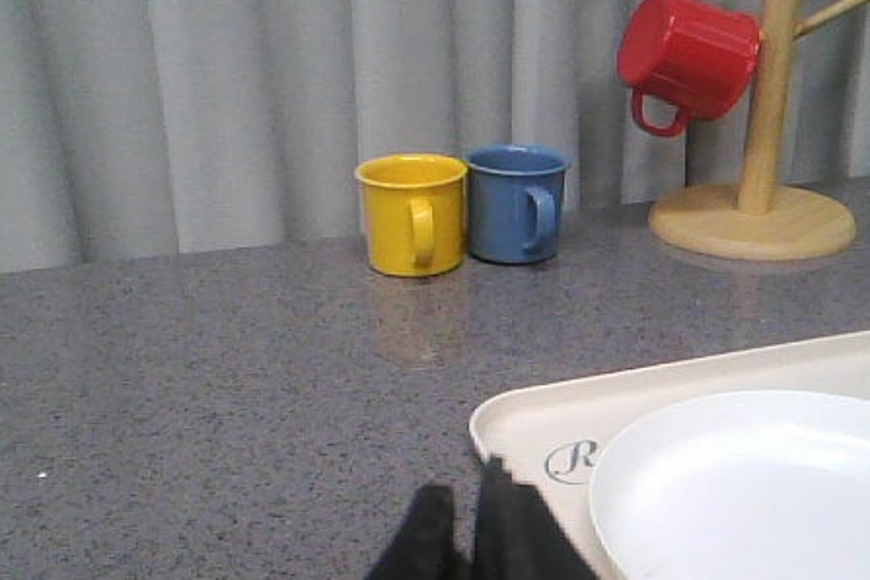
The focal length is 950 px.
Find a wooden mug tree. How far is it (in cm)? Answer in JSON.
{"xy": [760, 220], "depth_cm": 70.6}
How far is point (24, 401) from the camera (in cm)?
49.6
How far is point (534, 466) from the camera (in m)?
0.430
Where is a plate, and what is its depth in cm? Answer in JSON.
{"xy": [859, 557], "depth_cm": 36.7}
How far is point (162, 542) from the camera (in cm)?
38.7
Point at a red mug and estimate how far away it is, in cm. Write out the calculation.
Location: (686, 51)
Opposite edges: (619, 49), (744, 87)
Apparent span = sqrt((744 - 619)^2 + (87 - 49)^2) = 131 px
True span: about 8.9 cm
Distance from the camera = focal length * true span / apparent span = 950 * 8.9 / 131 = 64.5 cm
